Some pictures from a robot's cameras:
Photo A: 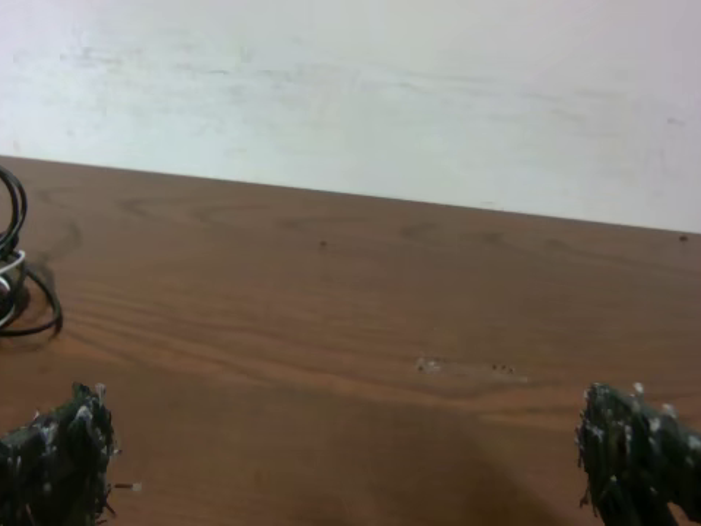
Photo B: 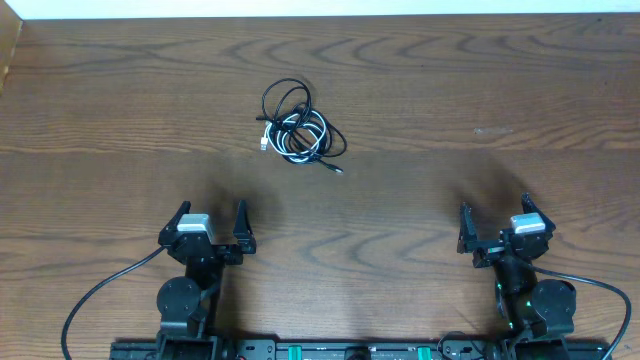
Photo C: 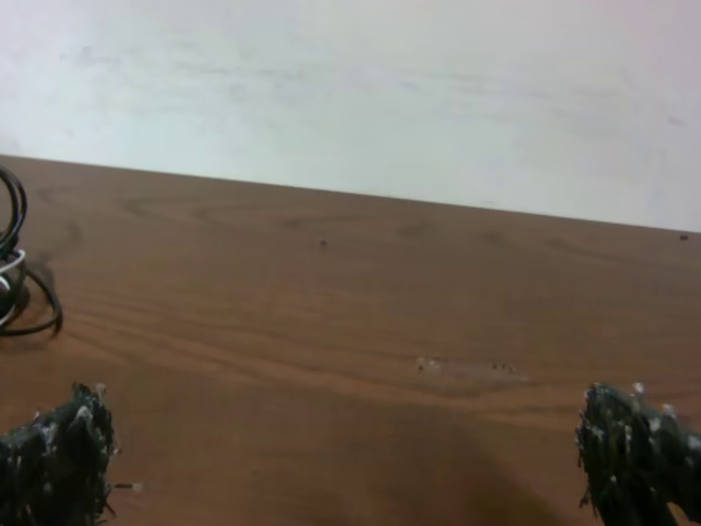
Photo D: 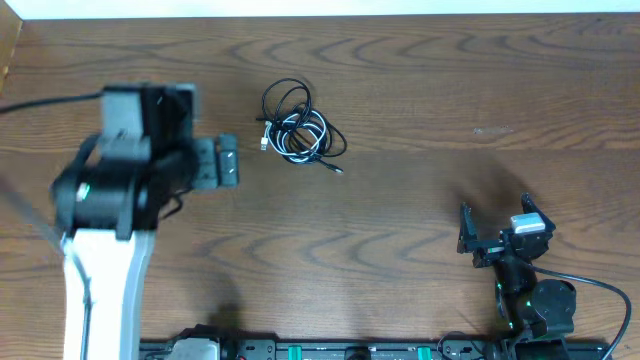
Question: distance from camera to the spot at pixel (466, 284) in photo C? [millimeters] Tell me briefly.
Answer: The spot at pixel (466, 284) in photo C sits about 451 mm away.

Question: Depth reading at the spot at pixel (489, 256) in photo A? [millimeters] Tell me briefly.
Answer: Somewhere near 501 mm.

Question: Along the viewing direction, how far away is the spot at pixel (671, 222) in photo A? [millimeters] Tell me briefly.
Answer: I'd estimate 587 mm.

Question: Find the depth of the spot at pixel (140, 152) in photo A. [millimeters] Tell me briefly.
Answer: The spot at pixel (140, 152) in photo A sits about 614 mm away.

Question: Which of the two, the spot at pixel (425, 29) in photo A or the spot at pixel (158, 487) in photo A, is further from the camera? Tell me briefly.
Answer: The spot at pixel (425, 29) in photo A is deeper.

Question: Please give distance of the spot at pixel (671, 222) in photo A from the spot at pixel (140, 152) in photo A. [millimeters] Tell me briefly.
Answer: Around 676 mm.

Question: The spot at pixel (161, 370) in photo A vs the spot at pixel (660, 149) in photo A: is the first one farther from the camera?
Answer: no

